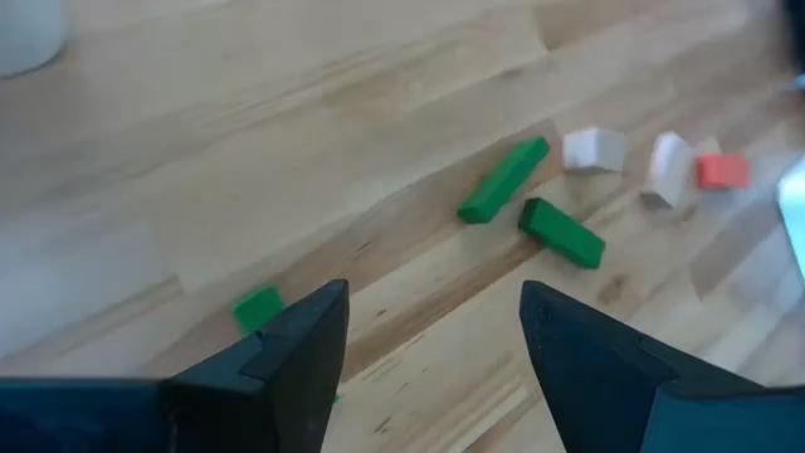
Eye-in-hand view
sideways alignment to the plain wood cube at pixel (x=594, y=151): Right 12.6 centimetres
sideways alignment to the red block at pixel (x=722, y=169): Right 29.3 centimetres
sideways alignment to the green bar block at pixel (x=479, y=208): Right 3.7 centimetres
the plain wood cube at pixel (x=594, y=151) up/down offset (gripper frame): Up 0.9 centimetres
